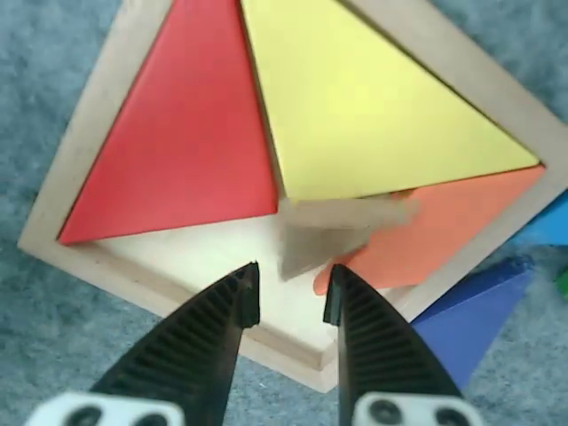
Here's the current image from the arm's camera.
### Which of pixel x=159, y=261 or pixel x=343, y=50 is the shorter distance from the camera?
pixel x=343, y=50

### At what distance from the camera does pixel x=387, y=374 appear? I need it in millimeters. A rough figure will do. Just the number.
83

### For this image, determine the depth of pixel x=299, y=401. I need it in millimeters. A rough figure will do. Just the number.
174

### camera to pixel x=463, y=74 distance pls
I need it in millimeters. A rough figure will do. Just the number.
97

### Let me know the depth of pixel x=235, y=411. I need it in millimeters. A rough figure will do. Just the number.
178

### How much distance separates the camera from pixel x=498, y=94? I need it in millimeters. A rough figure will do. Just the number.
99

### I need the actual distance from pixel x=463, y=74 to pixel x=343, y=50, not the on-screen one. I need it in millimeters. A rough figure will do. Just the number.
30

